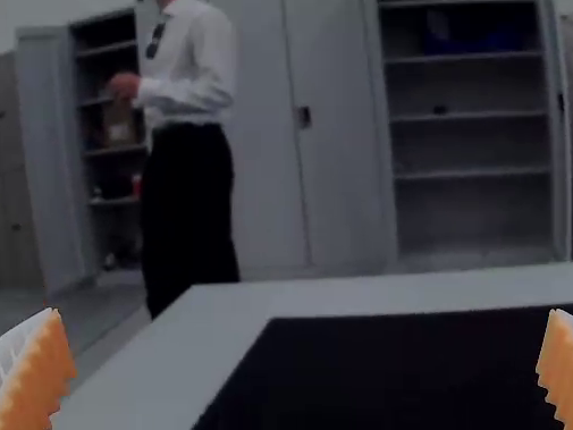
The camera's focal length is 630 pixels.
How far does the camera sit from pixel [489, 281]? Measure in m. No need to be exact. Around 1.03 m.
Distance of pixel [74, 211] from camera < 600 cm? Yep.
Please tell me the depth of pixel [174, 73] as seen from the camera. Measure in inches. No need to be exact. I'd say 78 in.
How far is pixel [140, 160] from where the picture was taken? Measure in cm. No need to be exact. Pixel [140, 160] sits about 398 cm away.
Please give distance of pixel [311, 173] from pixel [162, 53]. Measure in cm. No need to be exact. Looks like 175 cm.
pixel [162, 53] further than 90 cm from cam Yep.
